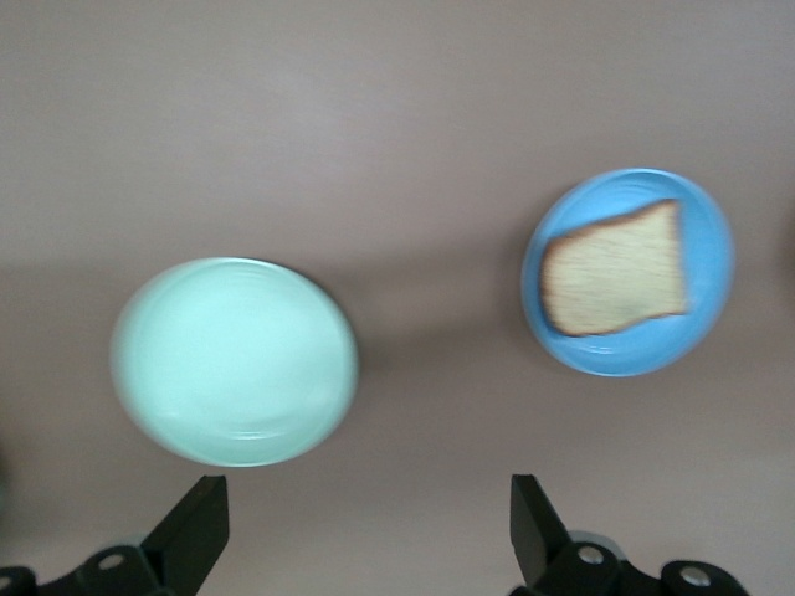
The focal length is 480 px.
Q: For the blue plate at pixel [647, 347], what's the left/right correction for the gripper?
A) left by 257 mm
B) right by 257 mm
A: B)
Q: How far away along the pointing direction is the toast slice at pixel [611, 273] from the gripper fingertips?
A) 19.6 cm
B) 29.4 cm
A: B)
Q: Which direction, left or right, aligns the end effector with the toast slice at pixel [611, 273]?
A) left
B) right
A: B)
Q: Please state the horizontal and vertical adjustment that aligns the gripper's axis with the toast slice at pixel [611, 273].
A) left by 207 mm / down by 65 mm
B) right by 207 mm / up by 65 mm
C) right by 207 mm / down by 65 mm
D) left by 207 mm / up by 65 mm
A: B)
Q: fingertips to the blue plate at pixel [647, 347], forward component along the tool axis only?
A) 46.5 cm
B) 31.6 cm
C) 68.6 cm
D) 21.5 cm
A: B)
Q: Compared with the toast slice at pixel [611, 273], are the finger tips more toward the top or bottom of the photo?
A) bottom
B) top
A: A)
